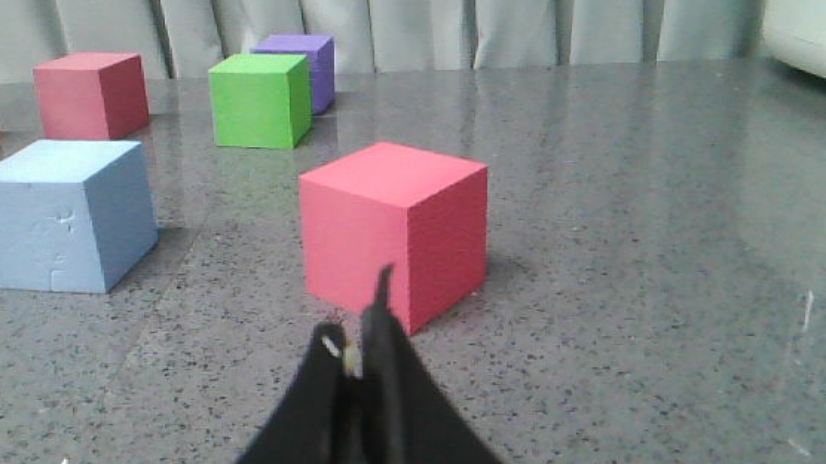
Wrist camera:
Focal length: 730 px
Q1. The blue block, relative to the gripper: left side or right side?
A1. left

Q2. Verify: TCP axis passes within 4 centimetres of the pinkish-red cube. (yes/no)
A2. no

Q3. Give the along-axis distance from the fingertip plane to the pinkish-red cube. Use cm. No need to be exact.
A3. 17 centimetres

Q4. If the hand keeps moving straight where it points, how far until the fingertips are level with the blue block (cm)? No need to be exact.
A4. 22 centimetres

